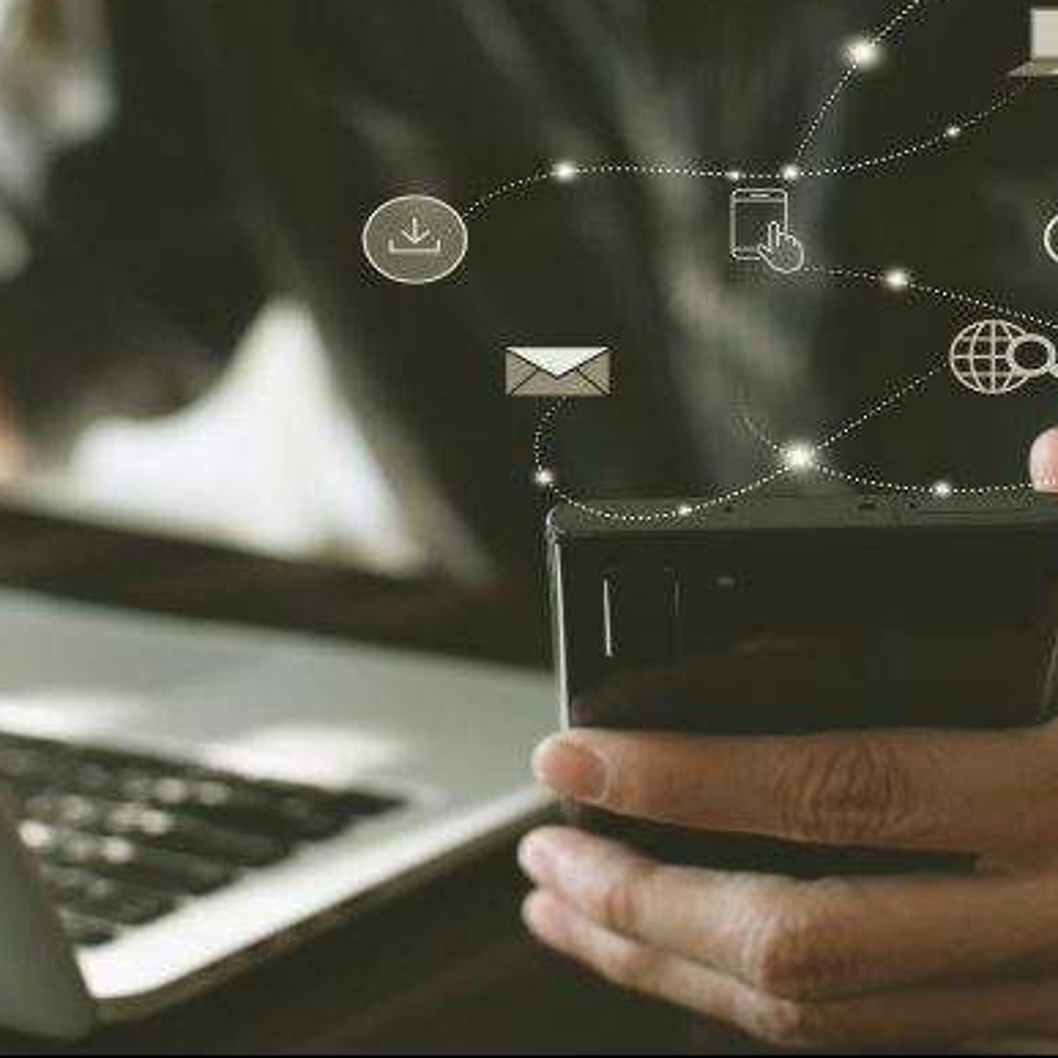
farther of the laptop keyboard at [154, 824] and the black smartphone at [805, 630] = The laptop keyboard
